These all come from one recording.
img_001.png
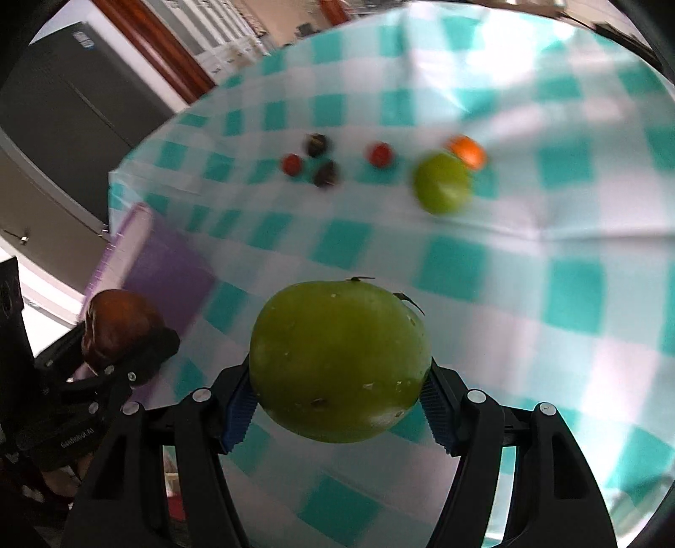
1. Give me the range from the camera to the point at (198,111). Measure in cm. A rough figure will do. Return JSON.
{"estimate_cm": 43}
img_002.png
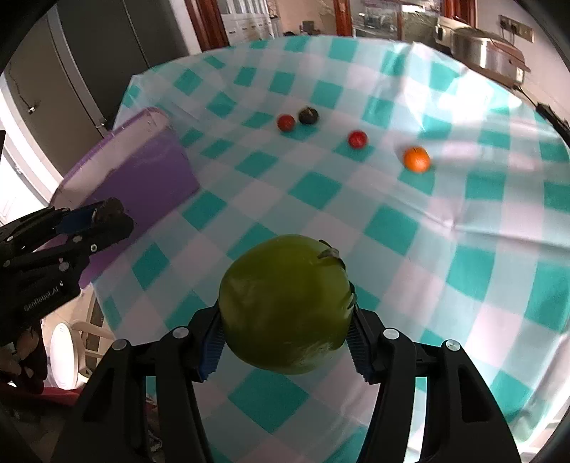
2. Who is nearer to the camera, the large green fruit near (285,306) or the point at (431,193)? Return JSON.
{"estimate": "large green fruit near (285,306)"}
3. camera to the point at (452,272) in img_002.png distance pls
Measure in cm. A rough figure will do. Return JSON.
{"estimate_cm": 19}
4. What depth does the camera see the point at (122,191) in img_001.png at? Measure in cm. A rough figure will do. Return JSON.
{"estimate_cm": 36}
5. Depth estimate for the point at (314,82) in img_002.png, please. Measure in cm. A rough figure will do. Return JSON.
{"estimate_cm": 37}
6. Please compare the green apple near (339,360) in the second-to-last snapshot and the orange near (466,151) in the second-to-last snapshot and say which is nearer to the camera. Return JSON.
{"estimate": "green apple"}
